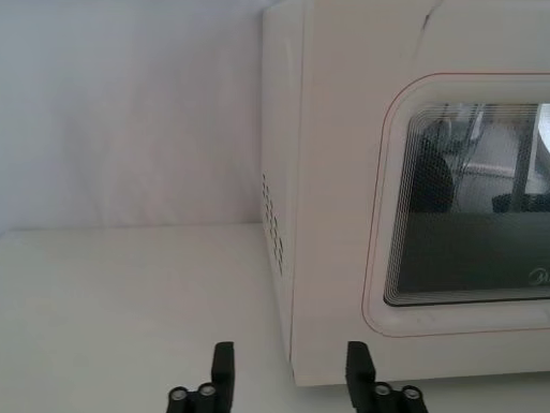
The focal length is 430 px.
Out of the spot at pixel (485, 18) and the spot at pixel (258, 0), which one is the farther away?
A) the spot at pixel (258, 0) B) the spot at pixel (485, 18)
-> A
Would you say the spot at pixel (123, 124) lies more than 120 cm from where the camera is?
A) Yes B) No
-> B
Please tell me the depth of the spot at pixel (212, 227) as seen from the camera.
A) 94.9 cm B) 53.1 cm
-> B
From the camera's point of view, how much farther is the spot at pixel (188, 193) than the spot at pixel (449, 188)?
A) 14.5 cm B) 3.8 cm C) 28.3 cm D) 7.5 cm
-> C
